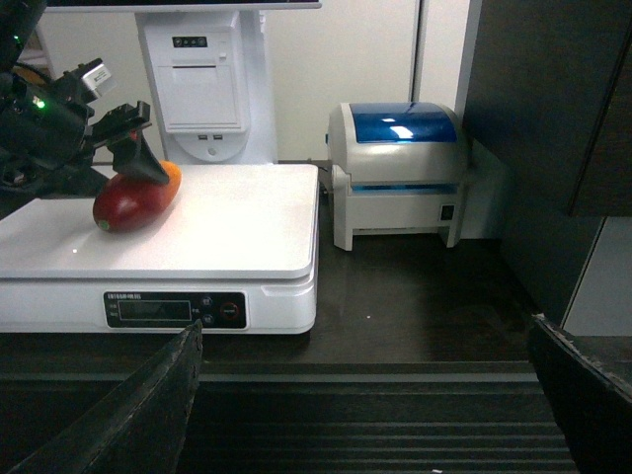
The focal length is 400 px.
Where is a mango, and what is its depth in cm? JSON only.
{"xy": [137, 199], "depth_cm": 38.8}
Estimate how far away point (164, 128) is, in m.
0.637
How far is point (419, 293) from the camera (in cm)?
46.9
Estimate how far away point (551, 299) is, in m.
0.413
